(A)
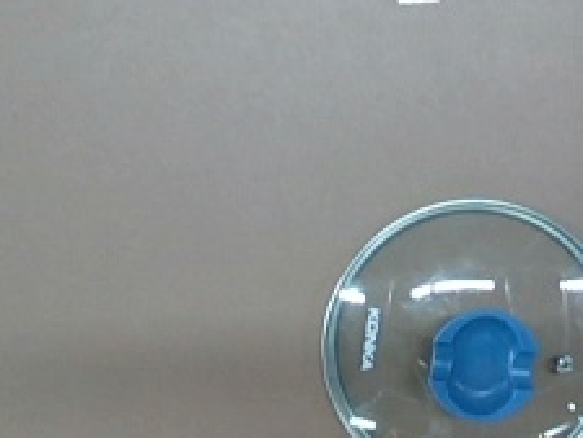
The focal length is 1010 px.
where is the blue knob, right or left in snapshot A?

right

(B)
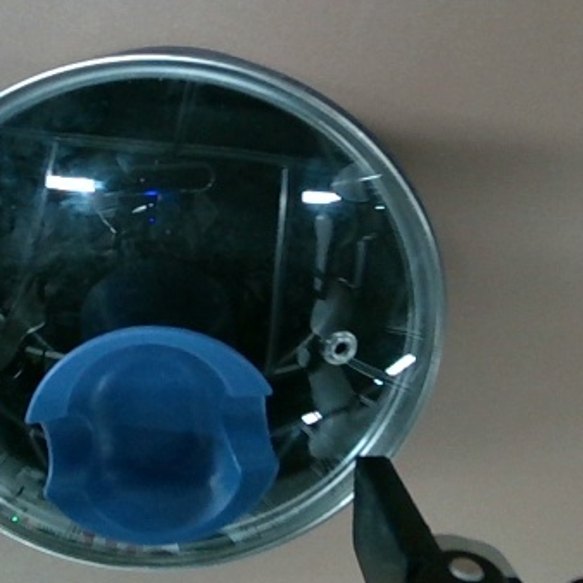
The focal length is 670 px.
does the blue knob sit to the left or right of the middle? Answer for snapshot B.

left

